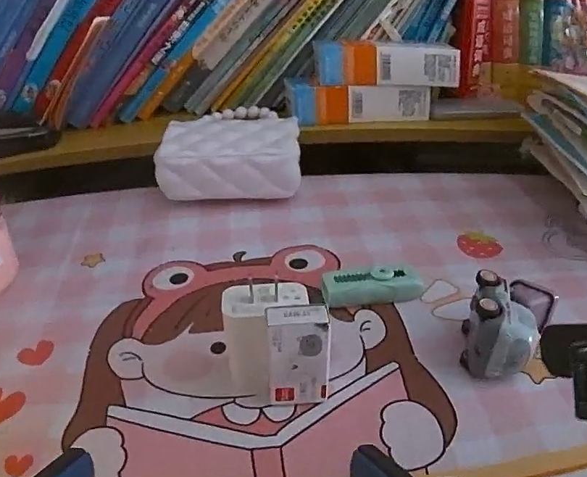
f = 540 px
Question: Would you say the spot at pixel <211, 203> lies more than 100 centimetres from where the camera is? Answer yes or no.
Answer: No.

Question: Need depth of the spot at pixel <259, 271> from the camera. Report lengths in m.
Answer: 0.379 metres.

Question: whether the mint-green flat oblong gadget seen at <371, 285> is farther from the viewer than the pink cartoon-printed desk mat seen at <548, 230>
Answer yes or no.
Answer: No.

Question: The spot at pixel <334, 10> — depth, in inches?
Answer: 20.9 inches.

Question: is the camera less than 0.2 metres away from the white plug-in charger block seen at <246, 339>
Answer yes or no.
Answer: No.

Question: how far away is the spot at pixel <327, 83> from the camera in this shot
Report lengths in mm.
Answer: 515 millimetres.

